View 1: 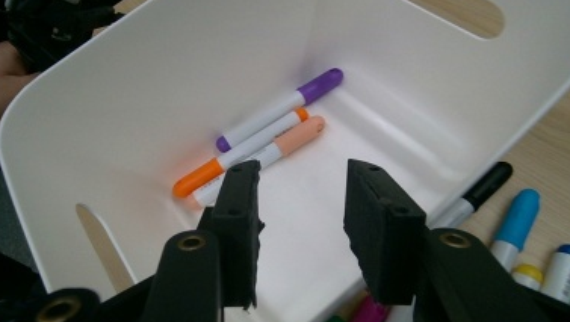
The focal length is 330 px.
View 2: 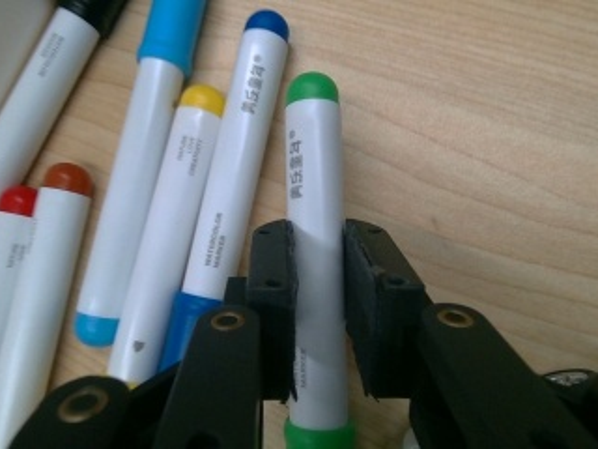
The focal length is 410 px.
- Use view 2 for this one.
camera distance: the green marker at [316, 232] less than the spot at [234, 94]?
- Yes.
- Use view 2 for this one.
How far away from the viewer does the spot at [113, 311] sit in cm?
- That's 11.4 cm.
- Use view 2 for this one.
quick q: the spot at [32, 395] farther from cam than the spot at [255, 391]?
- Yes.
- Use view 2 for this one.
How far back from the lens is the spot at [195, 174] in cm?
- The camera is 11.9 cm from the spot at [195, 174].
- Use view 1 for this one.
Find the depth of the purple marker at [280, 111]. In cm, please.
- Somewhere near 29.0 cm.
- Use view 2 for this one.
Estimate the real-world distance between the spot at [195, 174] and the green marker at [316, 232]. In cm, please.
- Looks like 4.8 cm.
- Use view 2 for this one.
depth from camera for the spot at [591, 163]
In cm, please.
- It's roughly 11.9 cm from the lens.
